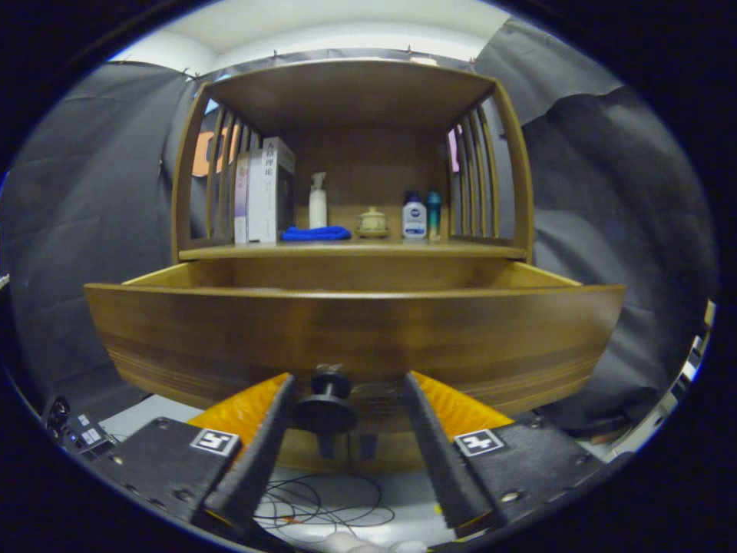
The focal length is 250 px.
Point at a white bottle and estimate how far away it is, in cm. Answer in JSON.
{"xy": [318, 197], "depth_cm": 59.6}
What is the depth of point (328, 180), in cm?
62.9
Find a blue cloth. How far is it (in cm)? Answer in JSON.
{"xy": [328, 233], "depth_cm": 51.6}
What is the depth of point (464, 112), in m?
0.406
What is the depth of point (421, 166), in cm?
61.0
